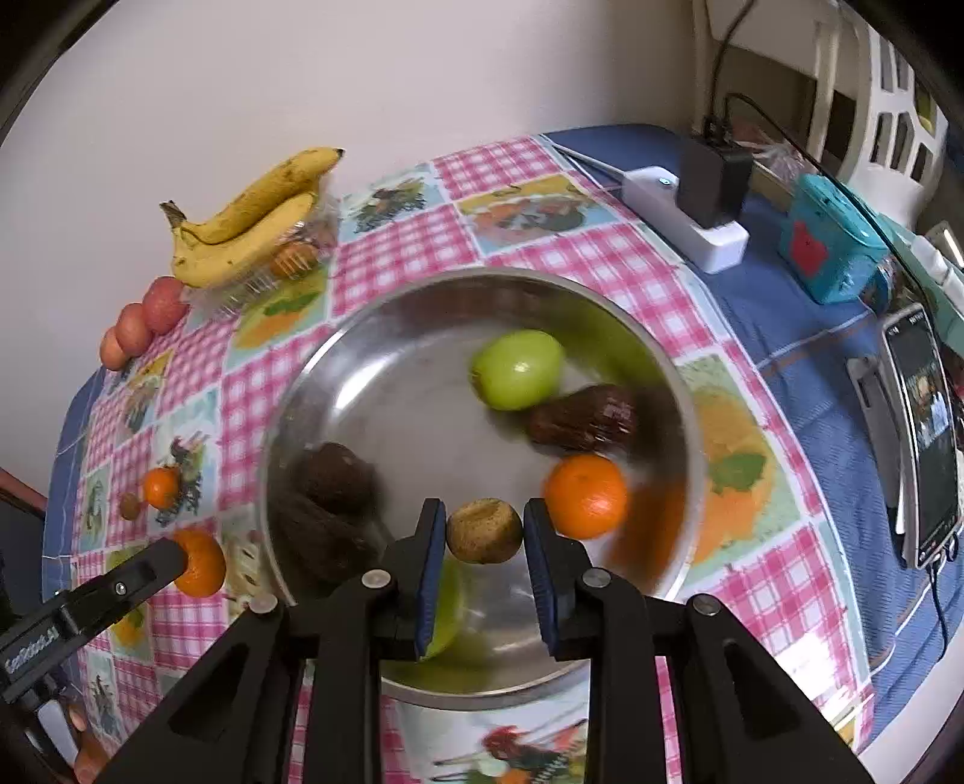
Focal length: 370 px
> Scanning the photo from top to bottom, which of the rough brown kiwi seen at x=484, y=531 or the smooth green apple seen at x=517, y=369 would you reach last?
the rough brown kiwi
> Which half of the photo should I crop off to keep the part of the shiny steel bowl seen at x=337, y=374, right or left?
right
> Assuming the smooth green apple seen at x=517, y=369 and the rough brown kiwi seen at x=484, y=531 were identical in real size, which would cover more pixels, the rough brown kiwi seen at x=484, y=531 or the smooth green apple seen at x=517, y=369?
the rough brown kiwi
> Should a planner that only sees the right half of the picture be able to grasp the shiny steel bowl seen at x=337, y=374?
no
